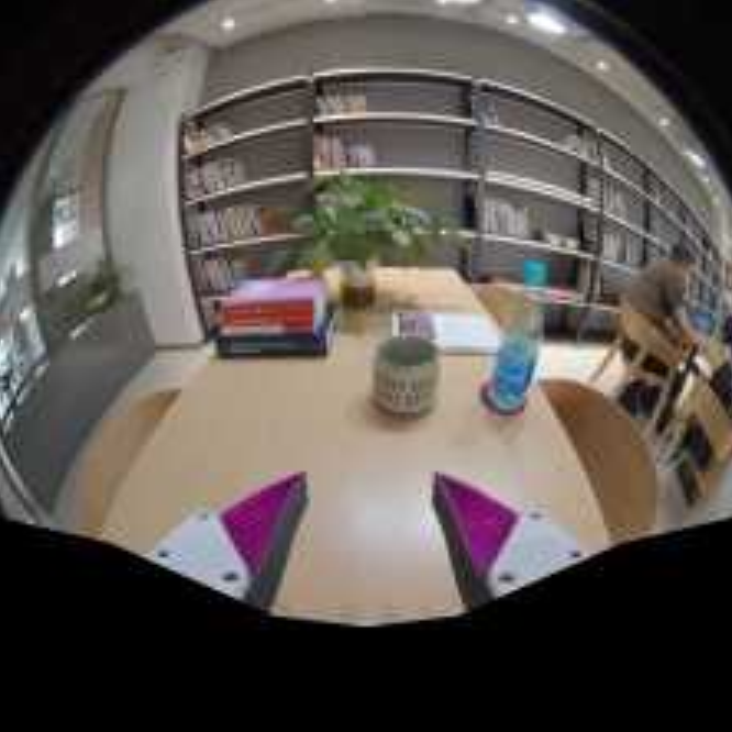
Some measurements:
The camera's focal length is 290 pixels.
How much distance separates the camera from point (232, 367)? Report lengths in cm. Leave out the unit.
55.2
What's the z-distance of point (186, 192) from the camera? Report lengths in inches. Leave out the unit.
63.2
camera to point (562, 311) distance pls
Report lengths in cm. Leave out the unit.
217.6
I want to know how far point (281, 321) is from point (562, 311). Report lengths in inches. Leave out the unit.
102.2
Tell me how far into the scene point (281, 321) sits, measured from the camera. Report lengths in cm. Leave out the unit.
54.5
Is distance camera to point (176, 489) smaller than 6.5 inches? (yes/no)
No
